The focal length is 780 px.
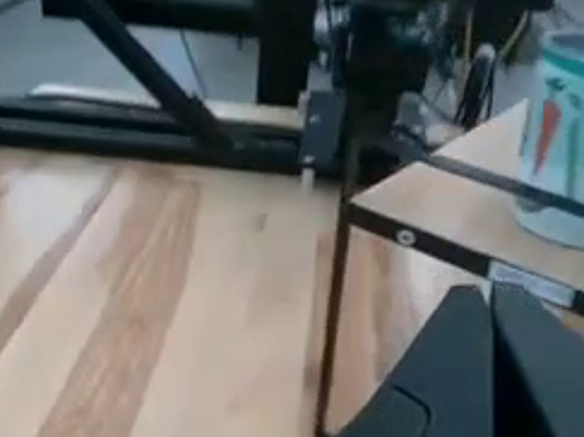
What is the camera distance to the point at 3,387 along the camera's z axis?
0.47 m

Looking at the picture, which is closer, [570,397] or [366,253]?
[570,397]

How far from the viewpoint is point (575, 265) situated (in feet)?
1.07

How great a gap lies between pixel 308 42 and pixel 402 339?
2.340 feet

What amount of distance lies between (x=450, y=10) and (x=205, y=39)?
0.72 meters

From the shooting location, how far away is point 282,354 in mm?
500

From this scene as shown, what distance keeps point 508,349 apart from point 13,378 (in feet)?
1.43

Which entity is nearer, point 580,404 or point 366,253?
point 580,404

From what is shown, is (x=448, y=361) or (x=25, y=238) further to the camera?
(x=25, y=238)

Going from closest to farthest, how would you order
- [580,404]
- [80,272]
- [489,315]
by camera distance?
1. [580,404]
2. [489,315]
3. [80,272]

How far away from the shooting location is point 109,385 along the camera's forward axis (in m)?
0.47

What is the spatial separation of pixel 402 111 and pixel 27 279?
0.34 meters

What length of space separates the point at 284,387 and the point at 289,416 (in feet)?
0.08

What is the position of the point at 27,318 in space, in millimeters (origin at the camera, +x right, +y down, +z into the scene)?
(-164, 62, 525)

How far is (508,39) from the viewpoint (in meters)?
0.54

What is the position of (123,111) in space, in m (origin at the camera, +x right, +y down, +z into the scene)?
(-0.162, -0.106, 0.801)

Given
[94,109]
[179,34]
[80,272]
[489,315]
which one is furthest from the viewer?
[179,34]

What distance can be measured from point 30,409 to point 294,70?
0.80m

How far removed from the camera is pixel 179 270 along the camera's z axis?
0.58 meters

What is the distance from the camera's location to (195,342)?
1.673 feet

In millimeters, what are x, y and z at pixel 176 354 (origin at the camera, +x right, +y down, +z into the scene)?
(-68, 83, 497)

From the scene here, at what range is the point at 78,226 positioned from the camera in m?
0.63

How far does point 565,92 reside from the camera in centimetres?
33.8
